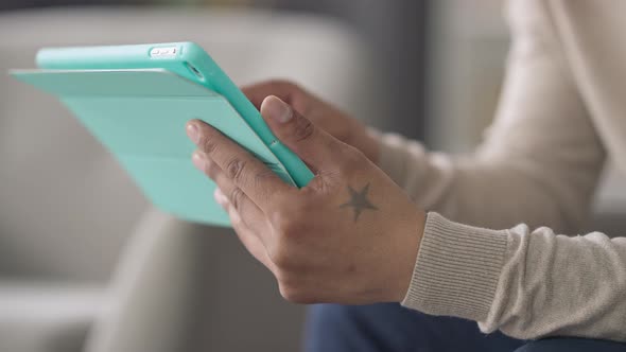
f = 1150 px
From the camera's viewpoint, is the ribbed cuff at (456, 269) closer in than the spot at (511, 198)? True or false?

True.

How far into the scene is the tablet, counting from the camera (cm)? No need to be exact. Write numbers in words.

Eighty-seven centimetres.

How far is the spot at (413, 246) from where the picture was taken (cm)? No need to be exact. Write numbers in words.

Seventy-six centimetres.

